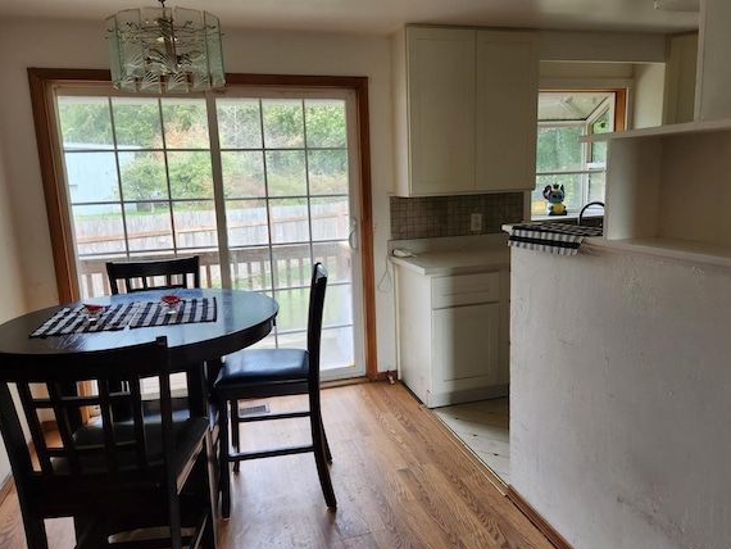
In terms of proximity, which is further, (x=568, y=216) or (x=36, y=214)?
(x=568, y=216)

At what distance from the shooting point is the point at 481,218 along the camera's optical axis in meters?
3.44

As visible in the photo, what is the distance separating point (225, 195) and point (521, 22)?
1.97 m

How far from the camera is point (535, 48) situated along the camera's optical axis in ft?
10.1

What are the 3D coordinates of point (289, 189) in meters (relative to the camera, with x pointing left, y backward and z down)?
(0.47, -3.20, -0.52)

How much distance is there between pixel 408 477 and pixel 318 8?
7.47 feet

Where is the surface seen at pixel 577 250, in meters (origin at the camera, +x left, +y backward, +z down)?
(-0.66, -1.61, -0.07)

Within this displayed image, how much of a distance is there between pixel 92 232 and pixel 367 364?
1.84 metres

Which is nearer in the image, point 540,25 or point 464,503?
point 464,503

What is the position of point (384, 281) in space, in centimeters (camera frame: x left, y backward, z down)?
(-12, -341, 5)

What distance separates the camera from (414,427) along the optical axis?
2819mm

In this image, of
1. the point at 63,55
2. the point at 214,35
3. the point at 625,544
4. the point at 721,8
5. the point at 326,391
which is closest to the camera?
the point at 721,8

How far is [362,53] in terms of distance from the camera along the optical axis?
312 cm

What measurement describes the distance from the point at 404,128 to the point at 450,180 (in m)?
0.40

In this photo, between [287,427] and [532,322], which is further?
[287,427]

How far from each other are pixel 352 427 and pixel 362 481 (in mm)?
523

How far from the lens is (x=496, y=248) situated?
345 centimetres

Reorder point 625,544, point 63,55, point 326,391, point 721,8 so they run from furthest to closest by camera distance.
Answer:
1. point 326,391
2. point 63,55
3. point 625,544
4. point 721,8

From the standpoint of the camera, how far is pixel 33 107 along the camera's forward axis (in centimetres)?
272

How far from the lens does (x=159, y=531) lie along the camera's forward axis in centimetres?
205

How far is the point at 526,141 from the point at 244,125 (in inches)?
66.6

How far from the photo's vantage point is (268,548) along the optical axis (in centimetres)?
193

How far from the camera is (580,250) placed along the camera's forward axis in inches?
63.5
